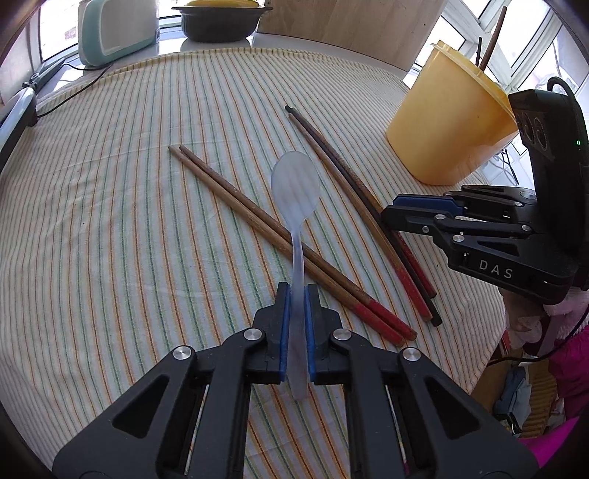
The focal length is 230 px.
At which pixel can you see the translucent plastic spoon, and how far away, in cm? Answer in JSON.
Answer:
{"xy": [295, 188], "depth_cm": 15.2}

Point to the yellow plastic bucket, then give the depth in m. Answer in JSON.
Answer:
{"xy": [447, 136], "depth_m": 0.165}

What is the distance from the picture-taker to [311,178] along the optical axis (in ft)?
0.52

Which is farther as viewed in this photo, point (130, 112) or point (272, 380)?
point (130, 112)

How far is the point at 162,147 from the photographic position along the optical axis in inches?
5.84

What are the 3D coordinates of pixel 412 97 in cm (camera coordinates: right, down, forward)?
(12.5, -14.5, 18.7)

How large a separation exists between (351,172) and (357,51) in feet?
1.91

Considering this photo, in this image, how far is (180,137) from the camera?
6.18 inches

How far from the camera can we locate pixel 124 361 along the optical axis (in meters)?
0.08

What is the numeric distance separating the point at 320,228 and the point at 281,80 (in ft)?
0.70

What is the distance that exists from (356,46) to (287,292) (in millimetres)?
689

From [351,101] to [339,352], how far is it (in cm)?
29.9

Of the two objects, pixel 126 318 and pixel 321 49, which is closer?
pixel 126 318

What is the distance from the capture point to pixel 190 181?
0.14 meters

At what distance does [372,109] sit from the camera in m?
0.27

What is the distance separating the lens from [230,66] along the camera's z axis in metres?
0.23

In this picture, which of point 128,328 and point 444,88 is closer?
point 128,328

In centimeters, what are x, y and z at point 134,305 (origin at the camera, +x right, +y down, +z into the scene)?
(-8.8, 4.0, 9.7)

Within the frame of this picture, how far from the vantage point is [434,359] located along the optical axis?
0.431 feet
